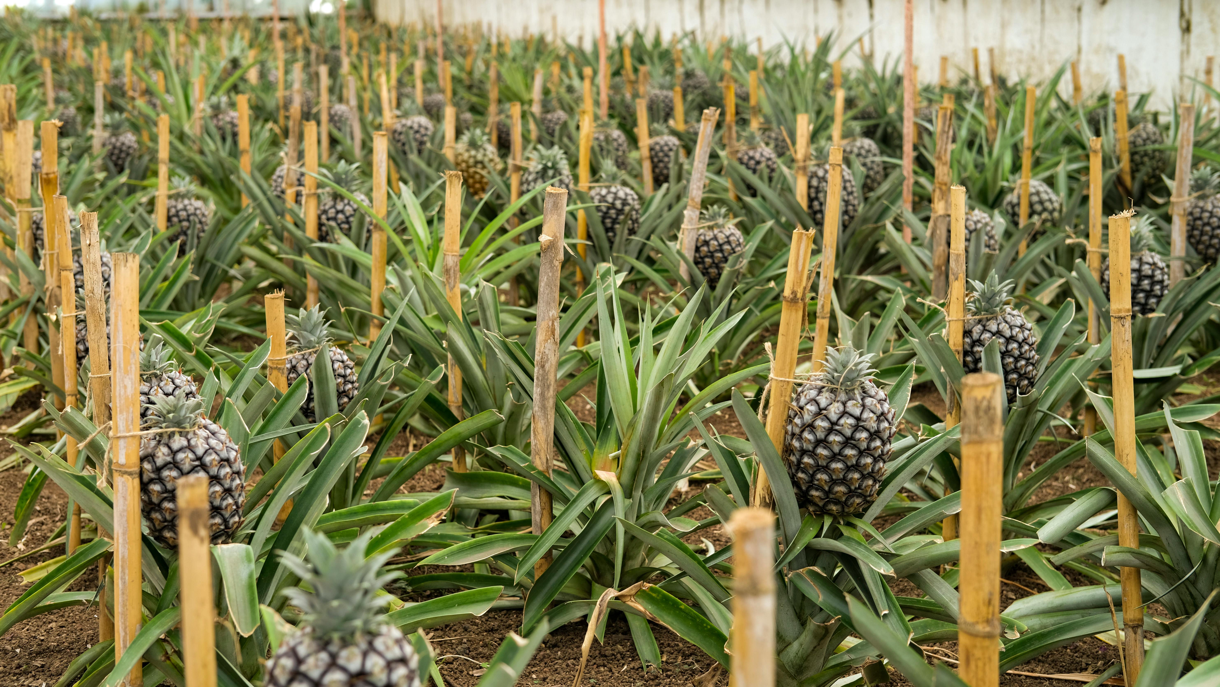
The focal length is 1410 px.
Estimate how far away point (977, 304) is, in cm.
202.3
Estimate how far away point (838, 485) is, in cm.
170.9
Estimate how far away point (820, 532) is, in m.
1.74
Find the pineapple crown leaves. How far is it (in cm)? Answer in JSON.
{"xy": [339, 587], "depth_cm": 123.5}
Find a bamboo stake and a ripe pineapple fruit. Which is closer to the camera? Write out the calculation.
Bamboo stake: at (545, 362), depth ≈ 186.6 cm
Ripe pineapple fruit: at (838, 436), depth ≈ 168.1 cm
Compare the depths: 168.1 < 186.6
Closer to the camera: ripe pineapple fruit
